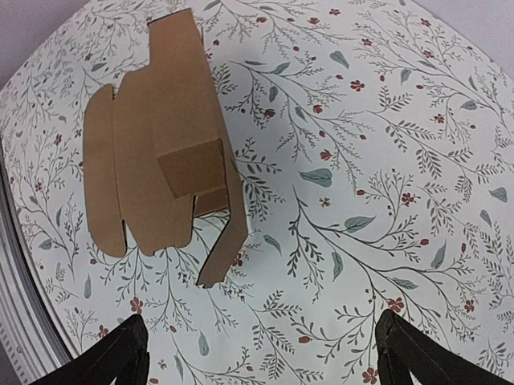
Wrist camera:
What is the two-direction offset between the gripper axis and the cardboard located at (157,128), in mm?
left by 76, up by 49
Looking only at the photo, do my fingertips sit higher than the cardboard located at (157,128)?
no
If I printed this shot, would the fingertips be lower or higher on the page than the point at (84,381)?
higher
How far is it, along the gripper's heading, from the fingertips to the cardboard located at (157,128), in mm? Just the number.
133
